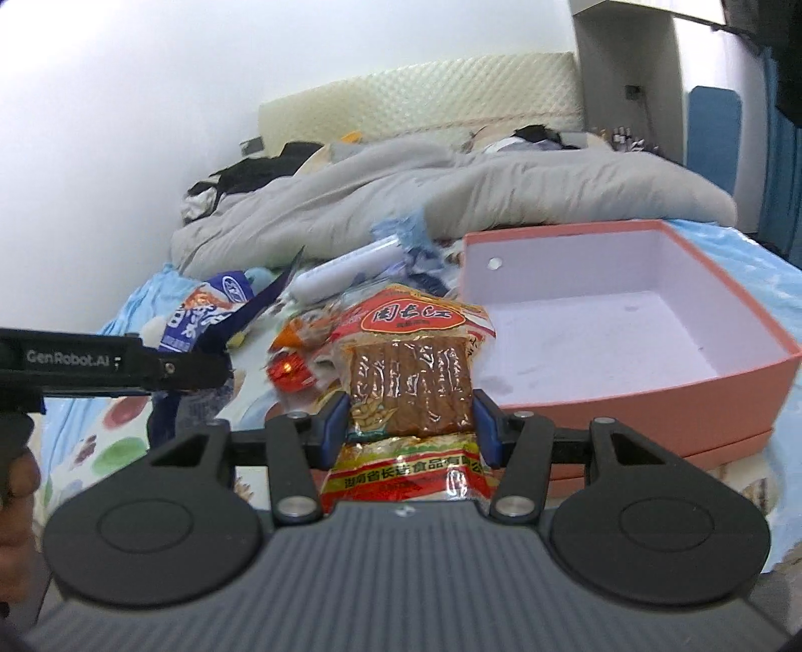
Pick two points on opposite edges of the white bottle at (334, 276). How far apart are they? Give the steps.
Actual size ≈ 22.0 cm
Endpoints: (291, 295), (402, 247)
Apparent size = √((402 − 291)² + (295 − 247)²) = 121 px
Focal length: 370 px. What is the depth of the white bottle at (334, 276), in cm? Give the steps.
Depth = focal length × actual size ÷ apparent size = 370 × 22.0 ÷ 121 = 67.3 cm
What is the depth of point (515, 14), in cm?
151.1
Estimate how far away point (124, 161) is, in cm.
133.9
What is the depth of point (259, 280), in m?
0.592
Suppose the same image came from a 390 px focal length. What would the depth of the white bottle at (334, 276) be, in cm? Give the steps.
Depth = focal length × actual size ÷ apparent size = 390 × 22.0 ÷ 121 = 70.9 cm
